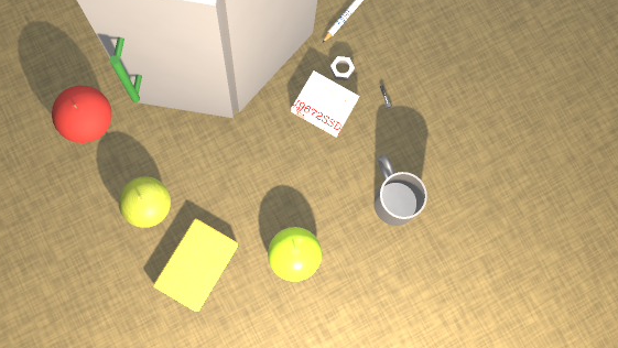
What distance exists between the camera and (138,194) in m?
1.214

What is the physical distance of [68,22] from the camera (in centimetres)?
132.3

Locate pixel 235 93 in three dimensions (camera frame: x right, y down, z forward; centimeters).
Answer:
(-10.3, -11.3, 121.1)

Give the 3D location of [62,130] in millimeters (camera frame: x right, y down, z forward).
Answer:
(-347, -62, 1233)

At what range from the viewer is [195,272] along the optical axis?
4.056 ft

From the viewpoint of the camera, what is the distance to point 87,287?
49.33 inches

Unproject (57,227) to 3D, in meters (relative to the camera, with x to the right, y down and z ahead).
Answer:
(-0.361, 0.077, 1.266)

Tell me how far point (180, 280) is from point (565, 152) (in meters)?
0.612

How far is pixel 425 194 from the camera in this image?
1223mm

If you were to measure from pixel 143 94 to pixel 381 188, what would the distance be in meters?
0.366

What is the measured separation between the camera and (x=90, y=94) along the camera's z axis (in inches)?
48.59

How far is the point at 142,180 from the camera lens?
4.030 feet

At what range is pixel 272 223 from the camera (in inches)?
50.47

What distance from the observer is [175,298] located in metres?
1.229
